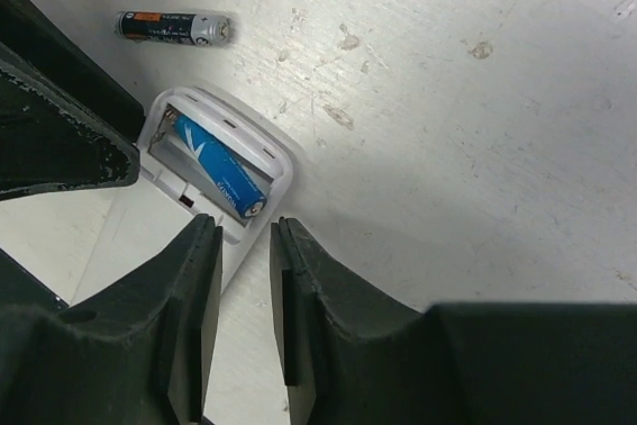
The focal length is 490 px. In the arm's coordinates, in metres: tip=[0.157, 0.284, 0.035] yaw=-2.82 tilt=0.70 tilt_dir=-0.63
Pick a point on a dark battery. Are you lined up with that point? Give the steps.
Dark battery: at (190, 29)
Spot straight below the gripper: (260, 211)
Gap right in the picture: about -0.029 m
Gap up in the picture: about 0.056 m
Picture right, in the arm's axes = (cos(yaw), sin(yaw)) = (cos(-2.82), sin(-2.82)) = (-0.949, -0.316)
Picture up, in the arm's axes = (-sin(yaw), cos(yaw)) = (0.316, -0.949)
Move = gap right * picture right + gap up * picture up = -0.029 * (-0.949, -0.316) + 0.056 * (0.316, -0.949) = (0.045, -0.044) m
Target = tip + move = (0.157, 0.284) + (0.045, -0.044) = (0.202, 0.240) m
Length of the move = sqrt(0.045^2 + (-0.044)^2) = 0.063 m
Lined up (within 0.02 m)? 0.063 >= 0.02, so no
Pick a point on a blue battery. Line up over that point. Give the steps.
Blue battery: at (220, 164)
Spot straight below the gripper: (260, 211)
Gap right in the picture: about -0.014 m
Gap up in the picture: about 0.014 m
Picture right, in the arm's axes = (cos(yaw), sin(yaw)) = (cos(-2.82), sin(-2.82)) = (-0.949, -0.316)
Picture up, in the arm's axes = (-sin(yaw), cos(yaw)) = (0.316, -0.949)
Move = gap right * picture right + gap up * picture up = -0.014 * (-0.949, -0.316) + 0.014 * (0.316, -0.949) = (0.018, -0.009) m
Target = tip + move = (0.157, 0.284) + (0.018, -0.009) = (0.175, 0.275) m
Length of the move = sqrt(0.018^2 + (-0.009)^2) = 0.02012 m
Lined up to begin with (within 0.02 m)? 0.02012 >= 0.02, so no
